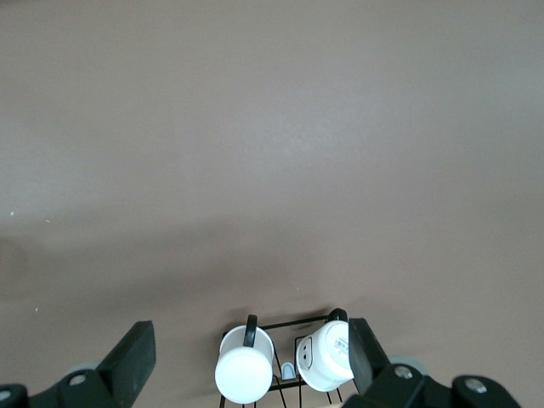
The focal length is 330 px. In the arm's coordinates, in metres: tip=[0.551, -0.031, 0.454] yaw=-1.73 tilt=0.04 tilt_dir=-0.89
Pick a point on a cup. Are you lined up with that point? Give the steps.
Cup: at (246, 348)
Going straight down, the gripper lands at: (258, 217)
Gap right in the image ≈ -0.021 m
Gap up in the image ≈ -0.185 m
Image right, in the arm's axes = (cos(yaw), sin(yaw)) = (cos(-1.73), sin(-1.73)) = (-0.159, -0.987)
Image up, in the arm's axes = (-sin(yaw), cos(yaw)) = (0.987, -0.159)
Move = gap right × image right + gap up × image up = -0.021 × (-0.159, -0.987) + (-0.185) × (0.987, -0.159) = (-0.179, 0.050) m
New position = tip + move = (0.551, -0.031) + (-0.179, 0.050) = (0.372, 0.019) m
Length of the move = √((-0.179)² + 0.050²) = 0.186 m
Lined up (within 0.02 m)? 0.186 ≥ 0.02, so no
